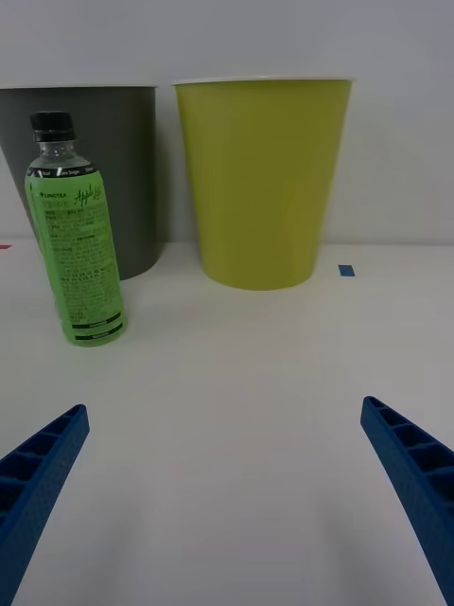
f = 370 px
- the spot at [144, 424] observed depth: 0.281 m.
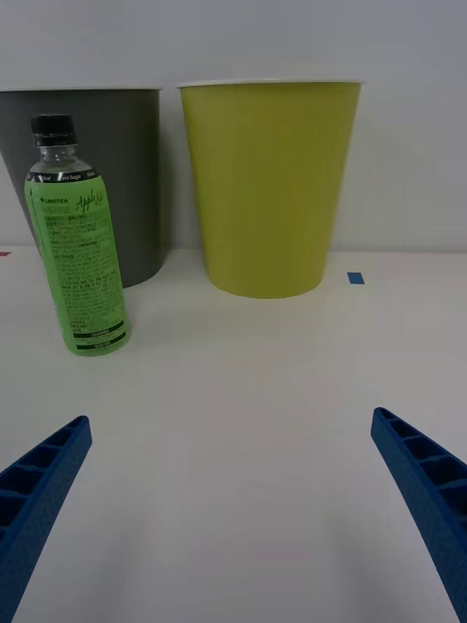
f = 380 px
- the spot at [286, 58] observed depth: 0.492 m.
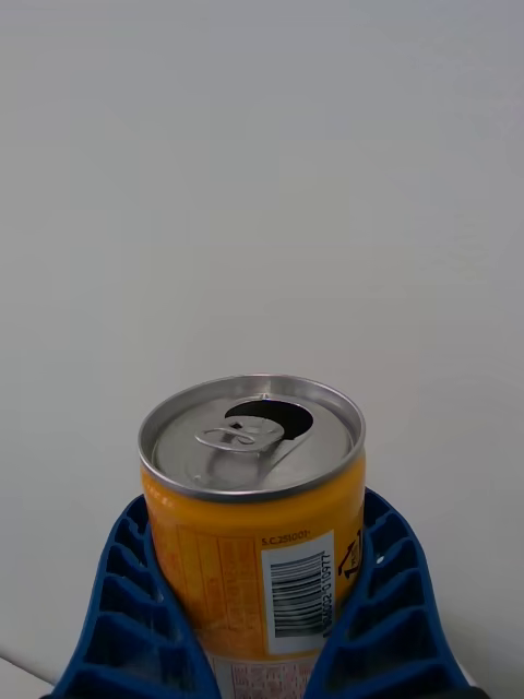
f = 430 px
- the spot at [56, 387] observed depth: 0.393 m.
